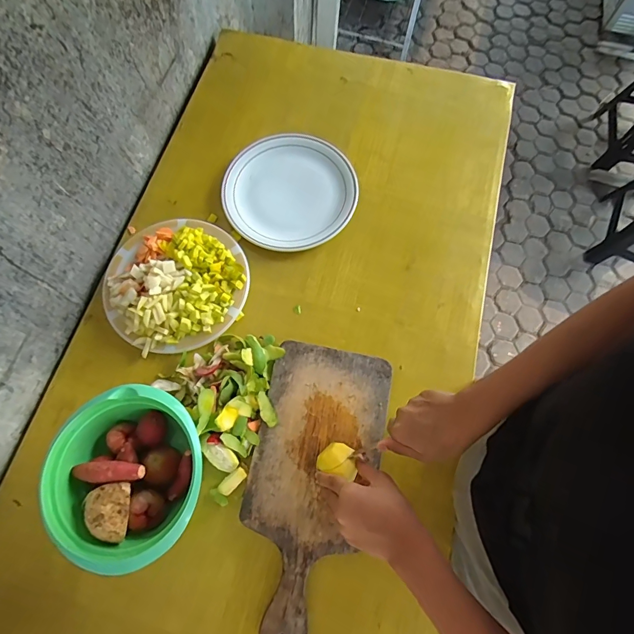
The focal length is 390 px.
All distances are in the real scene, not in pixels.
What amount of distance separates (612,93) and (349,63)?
179.7 centimetres

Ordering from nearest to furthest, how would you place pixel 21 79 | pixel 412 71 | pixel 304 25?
pixel 21 79 < pixel 412 71 < pixel 304 25

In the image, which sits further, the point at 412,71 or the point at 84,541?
the point at 412,71

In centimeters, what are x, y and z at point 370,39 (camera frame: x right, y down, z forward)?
(25.1, -130.3, 183.3)

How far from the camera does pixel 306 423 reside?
538mm

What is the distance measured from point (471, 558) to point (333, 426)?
217 millimetres

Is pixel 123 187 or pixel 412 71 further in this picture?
pixel 412 71

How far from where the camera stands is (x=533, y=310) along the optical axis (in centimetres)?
147.0

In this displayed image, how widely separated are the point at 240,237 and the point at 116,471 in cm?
37.9

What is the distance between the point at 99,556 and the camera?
0.43 meters

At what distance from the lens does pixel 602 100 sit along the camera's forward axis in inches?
72.90

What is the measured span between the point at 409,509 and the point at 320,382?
0.20 metres

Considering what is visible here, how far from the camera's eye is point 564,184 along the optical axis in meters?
1.68

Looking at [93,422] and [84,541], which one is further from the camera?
[93,422]

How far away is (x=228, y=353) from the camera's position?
0.56 m

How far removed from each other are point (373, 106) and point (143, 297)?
0.56 m

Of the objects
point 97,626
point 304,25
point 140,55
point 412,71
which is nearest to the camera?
point 97,626

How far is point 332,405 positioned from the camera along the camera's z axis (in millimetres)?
548

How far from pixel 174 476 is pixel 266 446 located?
0.12 metres

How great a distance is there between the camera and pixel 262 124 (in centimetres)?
74.5

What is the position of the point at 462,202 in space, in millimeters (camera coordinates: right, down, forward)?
(256, -201, 687)

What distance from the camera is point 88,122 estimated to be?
54.1cm

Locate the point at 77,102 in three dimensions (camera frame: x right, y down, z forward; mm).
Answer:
(-315, -282, 513)
